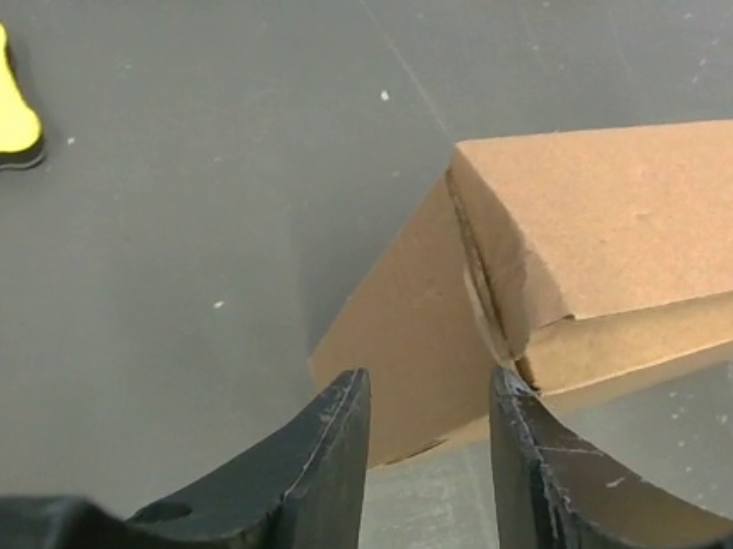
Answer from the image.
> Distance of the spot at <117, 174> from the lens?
Roughly 33.4 centimetres.
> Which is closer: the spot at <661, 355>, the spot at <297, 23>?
The spot at <661, 355>.
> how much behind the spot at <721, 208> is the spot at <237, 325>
Roughly 15.2 centimetres.
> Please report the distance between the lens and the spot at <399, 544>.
Roughly 30.3 centimetres.
